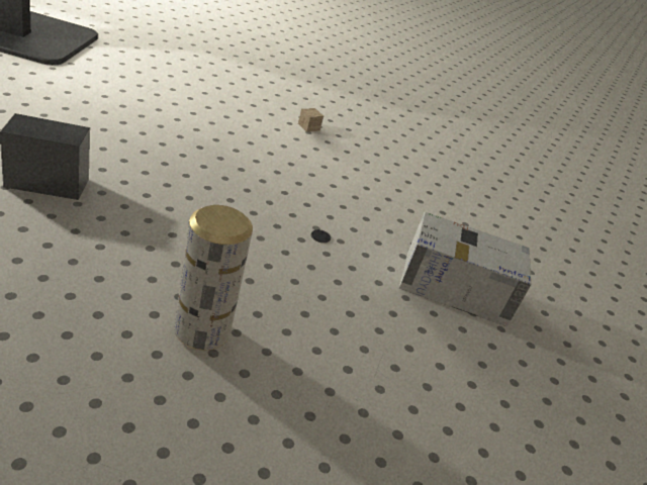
Q1. If I'm looking through this camera, how far away is the can @ [211, 276] in mm?
A1. About 526 mm.

Q2. I need to know: is the block @ [44, 156] nearer the camera than the surface at [493, 428] is?
A2. No.

Q3. For this image, determine the depth of the surface at [228, 149]. (in mm)
A3. About 894 mm.

Q4. depth of the cube @ [310, 119]
(in mm)
A4. About 986 mm.

Q5. Q: distance between the block @ [44, 156] and the surface at [609, 163] in mm?
A5. About 998 mm.

Q6. How far is the box @ [467, 269] from me, looking through this camera in mm?
A6. About 693 mm.

Q7. Based on this photo, what's the distance between the box @ [467, 269] and the cube @ [310, 119] in mm?
A7. About 409 mm.

Q8. how much further is the surface at [341, 92] than the surface at [534, 258] from the cam
(in mm)
A8. About 304 mm.

